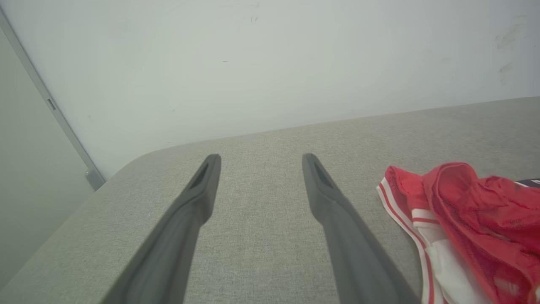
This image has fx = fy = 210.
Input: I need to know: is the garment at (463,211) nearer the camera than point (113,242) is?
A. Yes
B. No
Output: A.
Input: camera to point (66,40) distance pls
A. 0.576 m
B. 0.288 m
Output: A.
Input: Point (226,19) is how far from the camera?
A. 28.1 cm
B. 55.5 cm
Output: B.
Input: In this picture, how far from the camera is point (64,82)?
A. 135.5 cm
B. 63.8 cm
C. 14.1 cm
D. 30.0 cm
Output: B.
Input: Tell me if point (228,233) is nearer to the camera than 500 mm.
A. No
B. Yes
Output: B.
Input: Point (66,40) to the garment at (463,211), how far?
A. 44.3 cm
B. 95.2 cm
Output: B.
